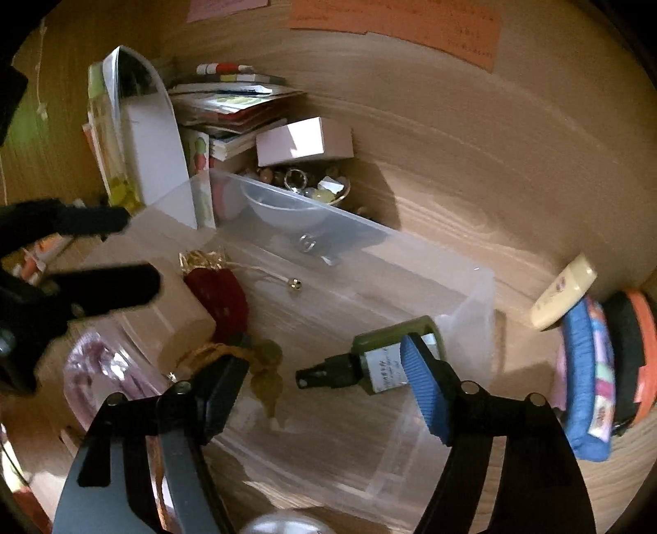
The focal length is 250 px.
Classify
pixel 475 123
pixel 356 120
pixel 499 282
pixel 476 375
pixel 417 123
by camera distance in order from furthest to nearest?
pixel 499 282 → pixel 356 120 → pixel 417 123 → pixel 475 123 → pixel 476 375

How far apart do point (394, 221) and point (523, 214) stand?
0.15m

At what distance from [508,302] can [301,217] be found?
0.25 m

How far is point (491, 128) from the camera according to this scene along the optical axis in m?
0.17

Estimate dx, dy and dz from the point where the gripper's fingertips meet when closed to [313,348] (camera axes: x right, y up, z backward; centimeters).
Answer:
(-0.9, -1.9, -5.5)

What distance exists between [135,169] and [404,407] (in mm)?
394

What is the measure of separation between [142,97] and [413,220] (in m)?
0.33

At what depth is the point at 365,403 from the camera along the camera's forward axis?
0.16 metres

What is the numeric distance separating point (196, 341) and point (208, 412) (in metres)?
0.09

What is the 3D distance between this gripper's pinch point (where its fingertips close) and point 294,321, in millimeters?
73

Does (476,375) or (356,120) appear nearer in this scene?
(476,375)

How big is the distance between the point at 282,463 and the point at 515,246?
0.30 meters

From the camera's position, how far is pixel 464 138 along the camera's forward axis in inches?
7.36

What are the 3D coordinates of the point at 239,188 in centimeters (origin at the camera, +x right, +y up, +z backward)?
(-7.7, 7.6, -21.1)

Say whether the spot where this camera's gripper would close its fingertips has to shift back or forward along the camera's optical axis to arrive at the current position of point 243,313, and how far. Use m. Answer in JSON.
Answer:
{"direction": "forward", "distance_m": 0.053}

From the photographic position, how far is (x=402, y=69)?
6.66 inches

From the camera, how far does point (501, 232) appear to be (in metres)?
0.22

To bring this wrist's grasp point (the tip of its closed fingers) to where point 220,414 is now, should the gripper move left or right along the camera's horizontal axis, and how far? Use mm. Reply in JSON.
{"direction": "left", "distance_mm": 37}

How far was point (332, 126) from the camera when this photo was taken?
0.20 metres

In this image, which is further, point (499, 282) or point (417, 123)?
point (499, 282)

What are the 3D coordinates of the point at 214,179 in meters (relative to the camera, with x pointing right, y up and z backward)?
(-0.103, 0.088, -0.211)

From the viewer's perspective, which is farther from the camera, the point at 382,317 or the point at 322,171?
the point at 322,171

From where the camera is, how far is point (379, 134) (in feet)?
0.74

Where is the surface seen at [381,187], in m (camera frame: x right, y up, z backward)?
(0.063, 0.094, -0.263)

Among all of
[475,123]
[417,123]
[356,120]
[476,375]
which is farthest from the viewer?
[356,120]

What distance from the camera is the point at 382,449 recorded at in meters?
0.14

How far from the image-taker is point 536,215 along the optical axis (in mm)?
189
